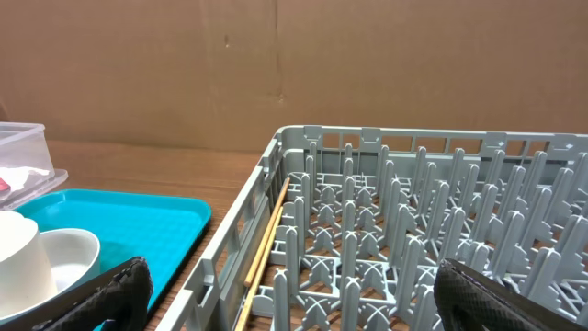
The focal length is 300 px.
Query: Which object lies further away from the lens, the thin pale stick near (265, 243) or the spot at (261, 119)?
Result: spot at (261, 119)
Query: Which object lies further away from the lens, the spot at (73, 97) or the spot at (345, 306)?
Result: spot at (73, 97)
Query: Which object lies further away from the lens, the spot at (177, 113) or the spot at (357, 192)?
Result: spot at (177, 113)
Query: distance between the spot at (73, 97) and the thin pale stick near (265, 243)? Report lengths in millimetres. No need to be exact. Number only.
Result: 668
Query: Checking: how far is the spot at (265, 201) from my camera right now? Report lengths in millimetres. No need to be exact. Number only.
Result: 375
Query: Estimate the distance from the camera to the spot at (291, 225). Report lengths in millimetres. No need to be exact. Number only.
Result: 407
